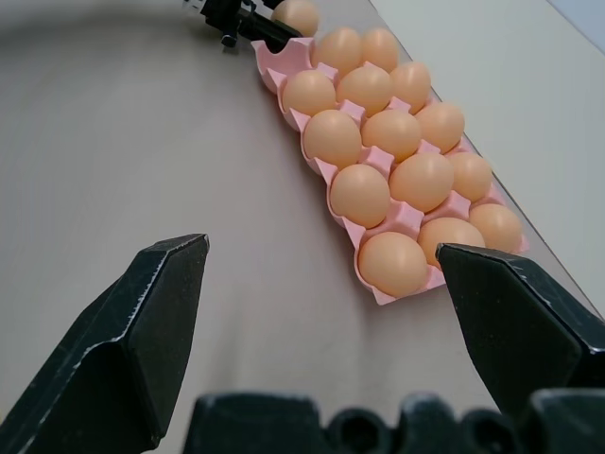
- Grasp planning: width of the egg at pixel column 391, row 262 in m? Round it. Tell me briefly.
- Approximately 0.04 meters.
